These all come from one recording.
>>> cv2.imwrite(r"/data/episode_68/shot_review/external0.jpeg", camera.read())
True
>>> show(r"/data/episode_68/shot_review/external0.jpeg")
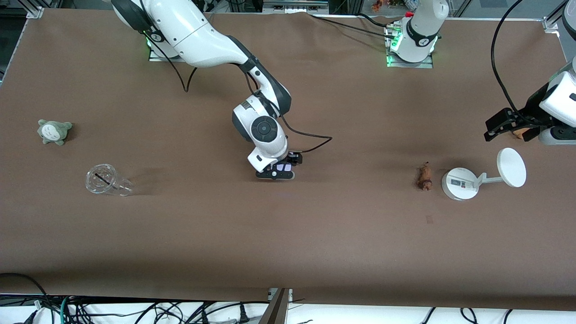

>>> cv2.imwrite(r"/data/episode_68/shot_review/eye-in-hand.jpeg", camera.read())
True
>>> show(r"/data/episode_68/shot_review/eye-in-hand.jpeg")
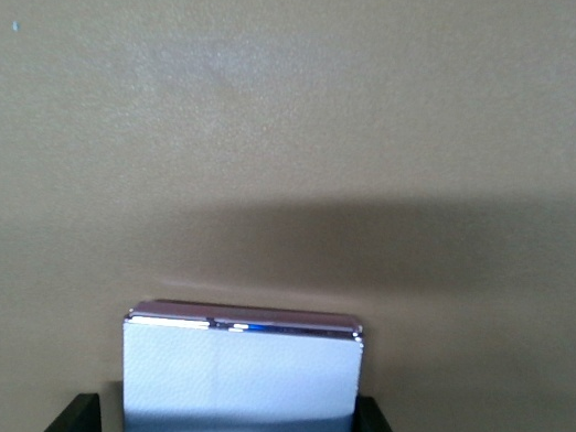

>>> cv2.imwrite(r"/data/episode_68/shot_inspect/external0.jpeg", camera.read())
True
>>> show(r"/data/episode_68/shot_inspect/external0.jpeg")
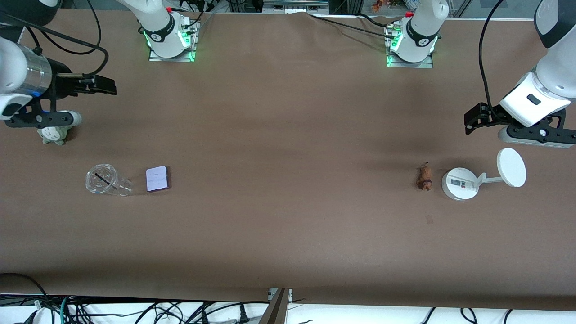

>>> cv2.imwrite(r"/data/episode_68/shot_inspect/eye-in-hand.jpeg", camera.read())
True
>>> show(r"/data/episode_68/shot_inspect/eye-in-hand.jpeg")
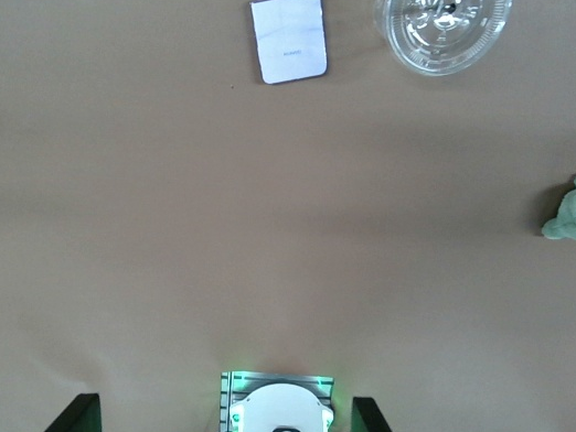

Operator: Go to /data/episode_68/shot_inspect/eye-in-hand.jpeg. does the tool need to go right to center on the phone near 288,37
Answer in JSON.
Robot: {"answer": true}
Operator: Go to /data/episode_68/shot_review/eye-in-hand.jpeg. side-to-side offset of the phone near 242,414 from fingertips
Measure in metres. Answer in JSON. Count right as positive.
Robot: {"right_m": 0.005}
